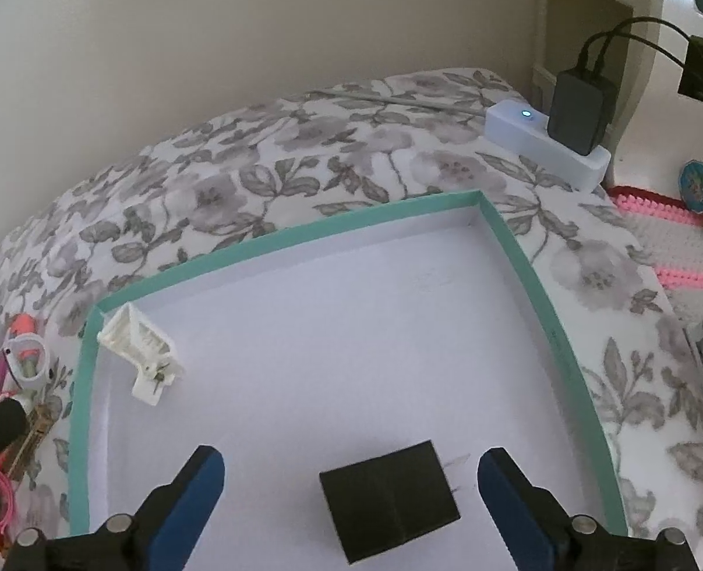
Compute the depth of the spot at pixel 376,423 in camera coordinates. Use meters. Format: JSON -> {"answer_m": 0.169}
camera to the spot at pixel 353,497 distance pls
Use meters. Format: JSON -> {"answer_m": 0.123}
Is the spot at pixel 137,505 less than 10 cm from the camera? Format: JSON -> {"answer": false}
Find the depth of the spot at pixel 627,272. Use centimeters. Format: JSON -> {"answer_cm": 20.0}
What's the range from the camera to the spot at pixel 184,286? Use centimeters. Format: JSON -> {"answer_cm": 23.3}
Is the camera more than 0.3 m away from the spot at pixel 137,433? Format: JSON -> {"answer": false}
